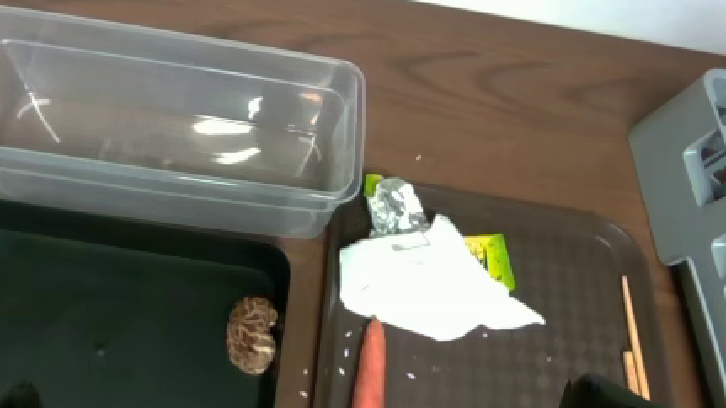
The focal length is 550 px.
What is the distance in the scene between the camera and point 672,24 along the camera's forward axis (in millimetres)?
685

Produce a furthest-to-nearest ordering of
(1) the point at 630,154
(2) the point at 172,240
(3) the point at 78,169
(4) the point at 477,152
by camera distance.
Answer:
(1) the point at 630,154 > (4) the point at 477,152 > (2) the point at 172,240 > (3) the point at 78,169

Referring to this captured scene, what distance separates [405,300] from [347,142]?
0.453 feet

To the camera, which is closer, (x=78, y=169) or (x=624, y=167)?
(x=78, y=169)

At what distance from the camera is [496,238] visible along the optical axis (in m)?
0.515

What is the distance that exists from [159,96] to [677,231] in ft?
1.642

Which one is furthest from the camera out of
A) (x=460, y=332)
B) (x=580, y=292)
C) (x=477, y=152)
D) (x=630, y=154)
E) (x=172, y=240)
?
(x=630, y=154)

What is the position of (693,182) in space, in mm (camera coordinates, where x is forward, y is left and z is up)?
(537, -303, 19)

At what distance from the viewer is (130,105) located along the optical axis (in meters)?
0.495

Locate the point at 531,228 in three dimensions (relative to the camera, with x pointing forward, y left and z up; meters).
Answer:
(0.540, -0.159, -0.024)

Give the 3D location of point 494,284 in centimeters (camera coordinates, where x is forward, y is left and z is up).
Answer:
(46.8, -10.8, -6.7)

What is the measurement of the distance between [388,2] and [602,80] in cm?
26.2

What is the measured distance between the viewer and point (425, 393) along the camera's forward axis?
1.448ft

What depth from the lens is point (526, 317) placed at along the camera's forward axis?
479 mm

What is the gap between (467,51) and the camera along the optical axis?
0.634 metres

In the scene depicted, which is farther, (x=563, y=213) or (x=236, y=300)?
(x=563, y=213)

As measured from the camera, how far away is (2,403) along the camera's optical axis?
0.077 m

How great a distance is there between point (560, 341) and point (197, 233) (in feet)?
1.058

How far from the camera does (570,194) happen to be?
573 mm

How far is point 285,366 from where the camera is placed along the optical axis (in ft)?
1.391

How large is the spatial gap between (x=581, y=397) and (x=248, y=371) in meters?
0.340

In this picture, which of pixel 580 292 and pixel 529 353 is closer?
pixel 529 353

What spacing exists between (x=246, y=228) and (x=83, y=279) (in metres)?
0.137
